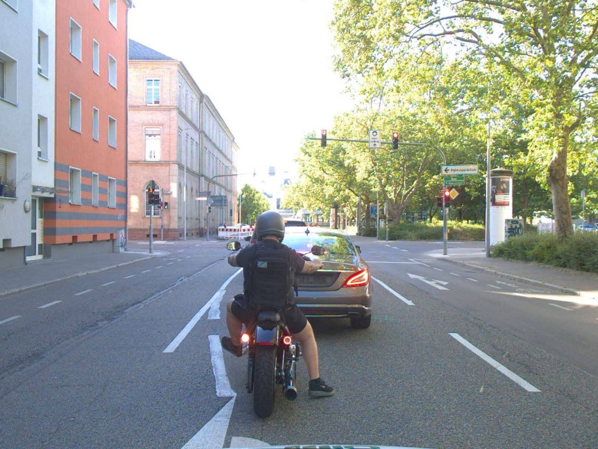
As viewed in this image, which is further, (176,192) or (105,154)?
(176,192)

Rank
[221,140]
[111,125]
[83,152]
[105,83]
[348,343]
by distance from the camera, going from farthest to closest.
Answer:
[221,140], [111,125], [105,83], [83,152], [348,343]

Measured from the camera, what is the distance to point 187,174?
53.0 meters

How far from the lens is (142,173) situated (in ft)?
158

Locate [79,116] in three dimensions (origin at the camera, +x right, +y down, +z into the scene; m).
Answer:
(-8.89, -4.17, 24.41)

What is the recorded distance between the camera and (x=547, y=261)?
20.9 meters

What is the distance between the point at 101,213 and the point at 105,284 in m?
12.4

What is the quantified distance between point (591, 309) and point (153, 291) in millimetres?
9242

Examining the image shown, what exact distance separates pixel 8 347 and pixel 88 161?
18672 millimetres

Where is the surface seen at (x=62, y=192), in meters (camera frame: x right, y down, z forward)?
(-8.21, -1.06, 20.99)

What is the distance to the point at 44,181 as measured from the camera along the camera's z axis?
2090 cm

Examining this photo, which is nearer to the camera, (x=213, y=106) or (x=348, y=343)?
(x=348, y=343)

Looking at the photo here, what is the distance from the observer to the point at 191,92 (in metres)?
54.9

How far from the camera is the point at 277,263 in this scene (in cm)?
487

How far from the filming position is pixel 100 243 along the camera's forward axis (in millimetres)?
27563

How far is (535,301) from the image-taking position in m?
12.5

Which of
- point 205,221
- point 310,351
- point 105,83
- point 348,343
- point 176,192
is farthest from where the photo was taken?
point 205,221

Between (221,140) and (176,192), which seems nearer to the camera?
(176,192)

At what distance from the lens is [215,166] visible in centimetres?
7079

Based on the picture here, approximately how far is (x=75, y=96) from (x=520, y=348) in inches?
820

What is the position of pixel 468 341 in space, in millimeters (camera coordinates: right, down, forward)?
(2241, 1471, 7959)

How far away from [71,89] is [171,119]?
25.0m

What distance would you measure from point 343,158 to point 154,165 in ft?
89.8
